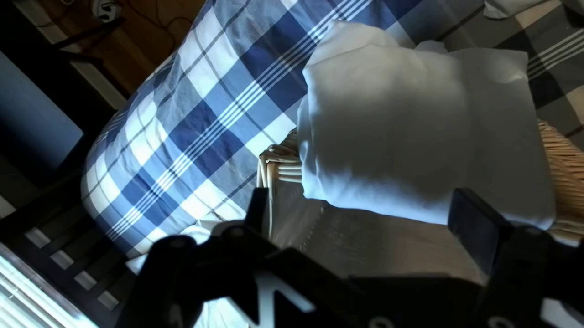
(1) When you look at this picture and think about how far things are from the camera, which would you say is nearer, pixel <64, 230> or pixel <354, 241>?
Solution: Pixel <354, 241>, I think.
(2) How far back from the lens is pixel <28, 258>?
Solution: The depth is 41.6 in.
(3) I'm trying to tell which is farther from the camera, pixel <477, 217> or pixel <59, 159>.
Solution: Pixel <59, 159>, I'd say.
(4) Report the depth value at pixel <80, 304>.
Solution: 43.3 in.
